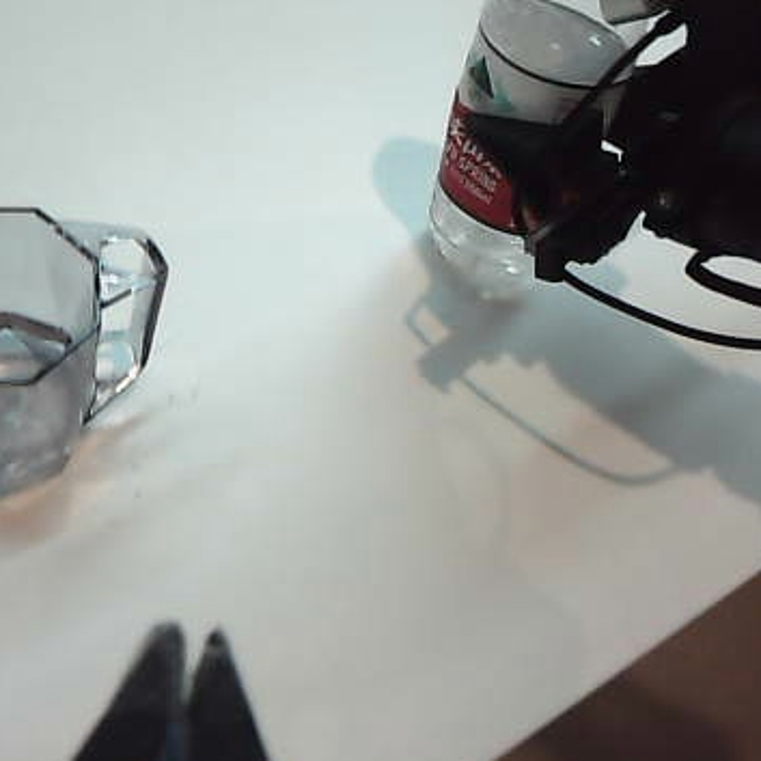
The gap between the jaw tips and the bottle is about 343mm.
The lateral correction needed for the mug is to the left.
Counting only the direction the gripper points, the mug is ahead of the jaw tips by 292mm.
